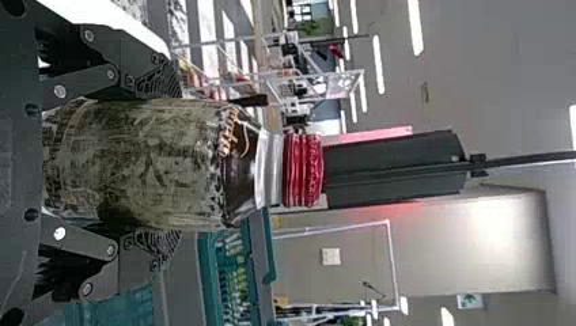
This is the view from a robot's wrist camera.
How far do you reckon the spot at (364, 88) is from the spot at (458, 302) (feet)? About 13.7 ft.
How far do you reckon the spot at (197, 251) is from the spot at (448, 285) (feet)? About 7.9 ft.
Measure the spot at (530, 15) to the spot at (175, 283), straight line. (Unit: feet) About 9.8 ft.
